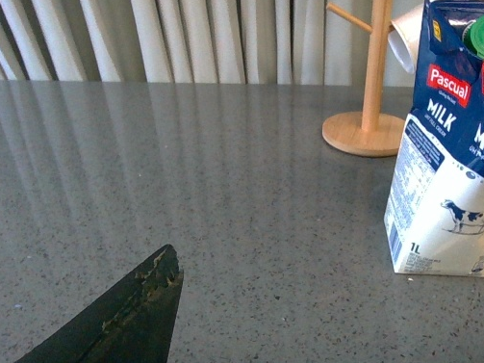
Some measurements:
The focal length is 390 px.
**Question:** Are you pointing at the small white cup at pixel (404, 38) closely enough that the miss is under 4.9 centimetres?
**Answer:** No

